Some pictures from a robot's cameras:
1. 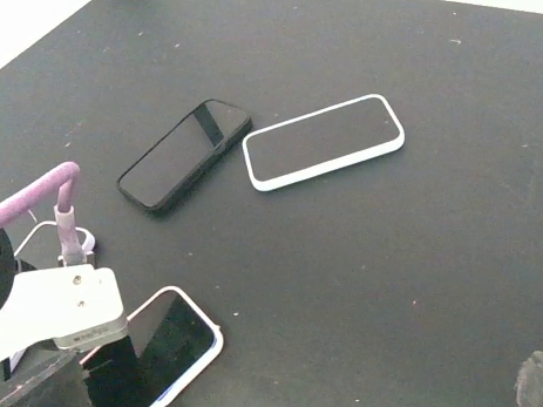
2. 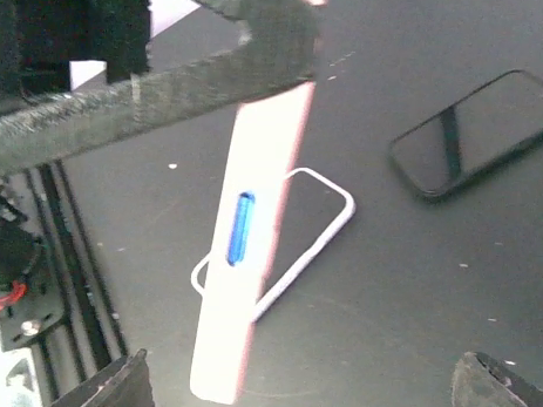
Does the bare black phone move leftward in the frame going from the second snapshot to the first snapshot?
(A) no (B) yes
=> B
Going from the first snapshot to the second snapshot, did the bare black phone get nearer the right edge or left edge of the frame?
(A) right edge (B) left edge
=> A
